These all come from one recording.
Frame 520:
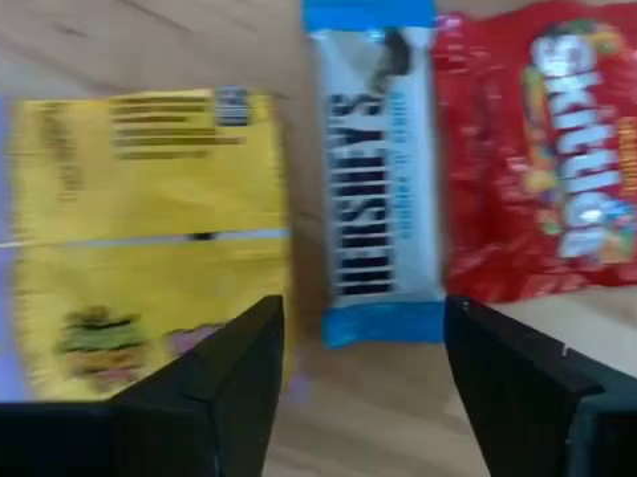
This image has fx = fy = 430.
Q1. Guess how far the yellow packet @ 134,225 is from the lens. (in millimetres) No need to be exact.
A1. 109

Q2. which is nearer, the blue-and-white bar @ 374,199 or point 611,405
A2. point 611,405

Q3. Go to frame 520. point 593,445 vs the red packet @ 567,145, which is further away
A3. red packet @ 567,145

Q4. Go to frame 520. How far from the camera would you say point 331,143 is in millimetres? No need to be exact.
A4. 112

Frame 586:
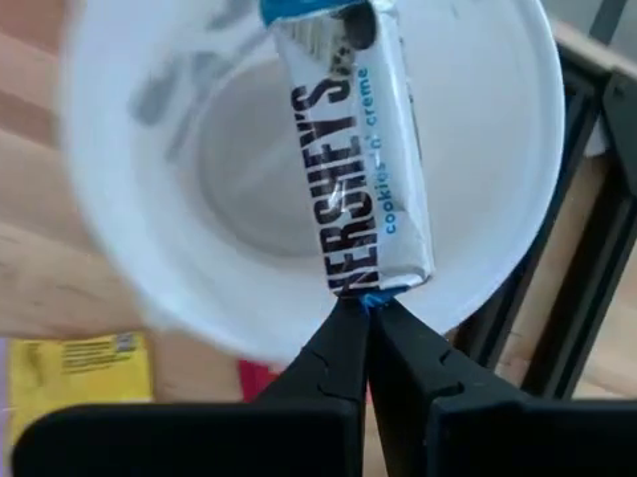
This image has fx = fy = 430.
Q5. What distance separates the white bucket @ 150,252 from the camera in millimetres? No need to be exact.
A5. 126

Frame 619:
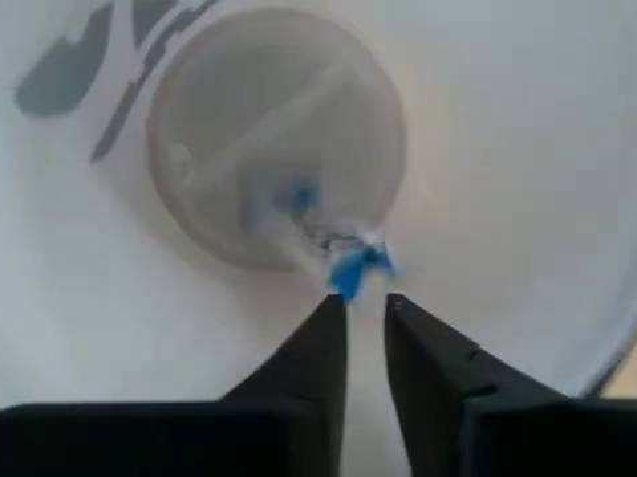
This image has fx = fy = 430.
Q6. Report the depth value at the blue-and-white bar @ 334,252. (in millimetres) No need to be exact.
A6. 196

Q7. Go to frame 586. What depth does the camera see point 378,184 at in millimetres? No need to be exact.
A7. 94

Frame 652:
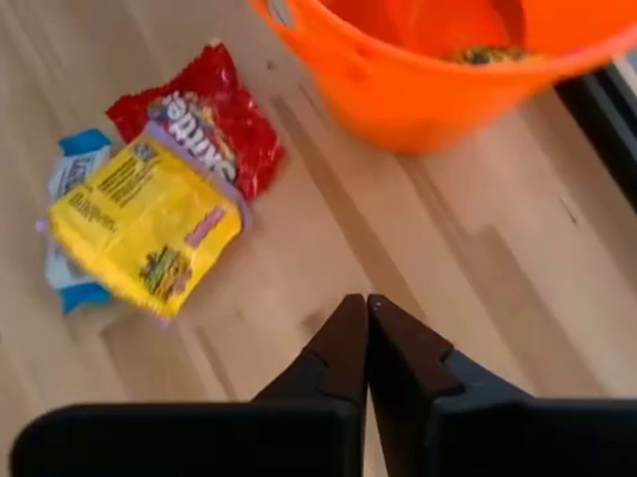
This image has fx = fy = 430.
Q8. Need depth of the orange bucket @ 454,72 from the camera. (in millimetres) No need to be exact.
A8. 112

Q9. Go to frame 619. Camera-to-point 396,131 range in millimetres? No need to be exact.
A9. 187

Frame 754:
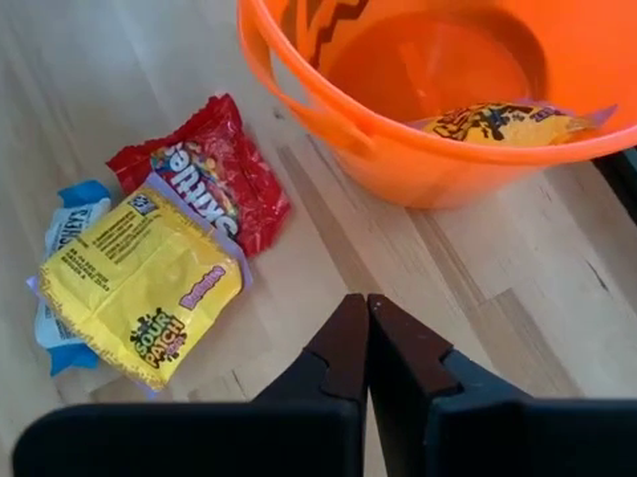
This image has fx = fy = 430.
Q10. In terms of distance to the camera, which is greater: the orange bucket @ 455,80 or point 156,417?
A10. orange bucket @ 455,80

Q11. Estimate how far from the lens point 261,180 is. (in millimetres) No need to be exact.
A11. 212

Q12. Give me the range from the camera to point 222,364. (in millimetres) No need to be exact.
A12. 207

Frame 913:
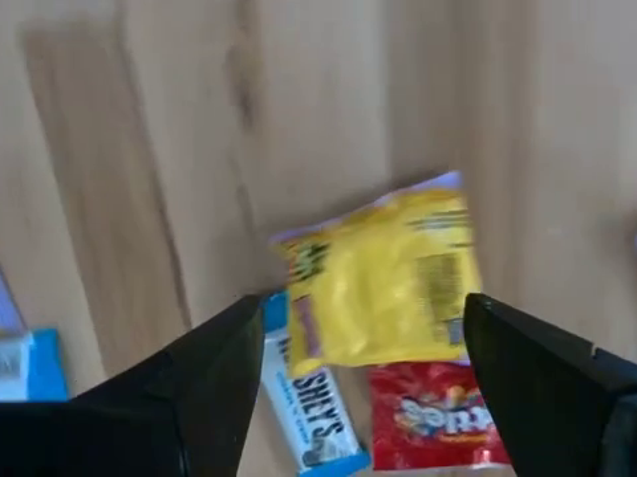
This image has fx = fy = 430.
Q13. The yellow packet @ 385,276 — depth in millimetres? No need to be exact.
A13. 150

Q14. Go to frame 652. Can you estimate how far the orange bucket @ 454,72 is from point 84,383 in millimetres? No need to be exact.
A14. 219

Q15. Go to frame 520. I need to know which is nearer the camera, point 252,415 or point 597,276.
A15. point 252,415

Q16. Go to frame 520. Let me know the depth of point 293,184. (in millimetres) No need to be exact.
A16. 118

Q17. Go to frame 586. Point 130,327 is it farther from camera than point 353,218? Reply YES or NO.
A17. YES

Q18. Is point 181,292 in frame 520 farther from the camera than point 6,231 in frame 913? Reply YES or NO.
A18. NO

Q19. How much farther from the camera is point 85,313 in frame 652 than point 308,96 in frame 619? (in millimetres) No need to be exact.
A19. 44

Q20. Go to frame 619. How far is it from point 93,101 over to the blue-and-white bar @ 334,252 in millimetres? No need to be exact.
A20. 112

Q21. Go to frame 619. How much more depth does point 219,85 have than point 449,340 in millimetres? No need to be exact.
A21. 94

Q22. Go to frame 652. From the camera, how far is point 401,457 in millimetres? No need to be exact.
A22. 74

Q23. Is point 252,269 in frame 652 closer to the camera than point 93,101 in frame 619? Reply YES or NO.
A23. NO

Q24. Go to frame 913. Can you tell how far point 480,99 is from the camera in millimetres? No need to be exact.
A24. 156

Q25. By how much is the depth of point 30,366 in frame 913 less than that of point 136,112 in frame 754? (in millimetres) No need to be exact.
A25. 51

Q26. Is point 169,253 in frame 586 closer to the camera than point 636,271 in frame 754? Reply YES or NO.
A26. YES

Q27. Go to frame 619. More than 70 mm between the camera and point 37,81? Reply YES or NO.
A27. YES

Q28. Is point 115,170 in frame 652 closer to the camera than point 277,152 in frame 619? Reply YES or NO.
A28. NO

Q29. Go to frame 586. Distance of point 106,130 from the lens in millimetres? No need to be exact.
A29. 129

